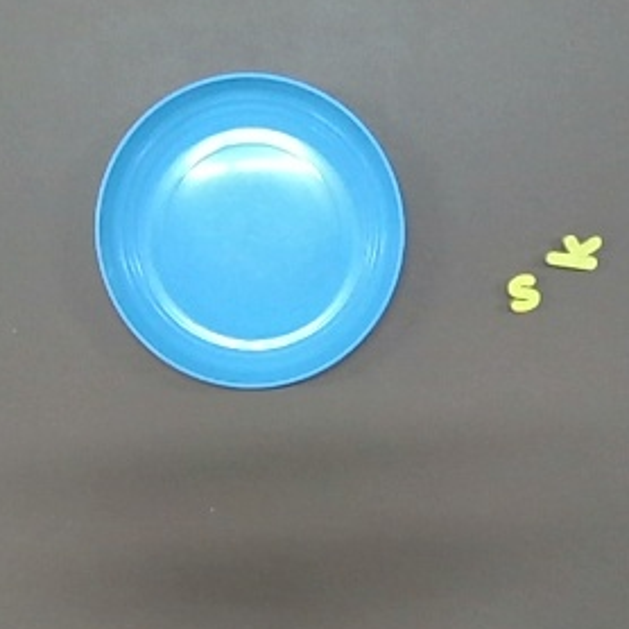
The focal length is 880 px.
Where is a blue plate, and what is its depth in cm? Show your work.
Position in the image: (250, 209)
Opposite edges: (251, 73), (251, 388)
Apparent span = 388 - 73 = 315 px
Physical span ≈ 19.8 cm
Depth = focal length × physical span / apparent span = 880 × 19.8 / 315 = 55.3 cm
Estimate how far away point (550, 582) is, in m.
0.632
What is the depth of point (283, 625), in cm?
64.4
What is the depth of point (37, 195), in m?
0.580
